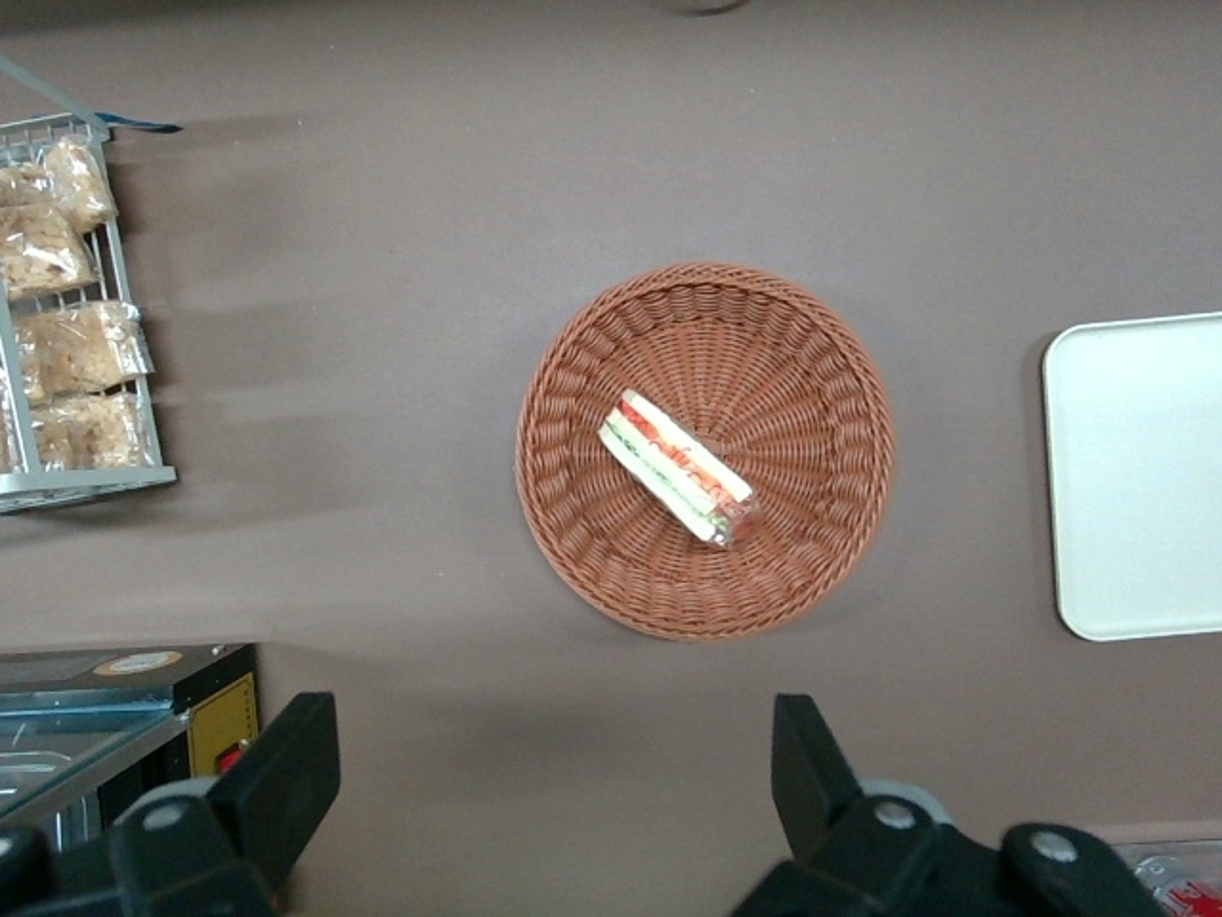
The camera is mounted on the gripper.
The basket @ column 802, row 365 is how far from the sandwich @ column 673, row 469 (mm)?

148 millimeters

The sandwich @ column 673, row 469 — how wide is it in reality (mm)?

52 millimeters

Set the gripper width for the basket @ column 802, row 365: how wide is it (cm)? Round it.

30 centimeters

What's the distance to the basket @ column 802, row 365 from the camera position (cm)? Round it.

61 centimeters

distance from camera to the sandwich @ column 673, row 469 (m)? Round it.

0.56 meters

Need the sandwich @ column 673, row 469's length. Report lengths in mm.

136 millimeters

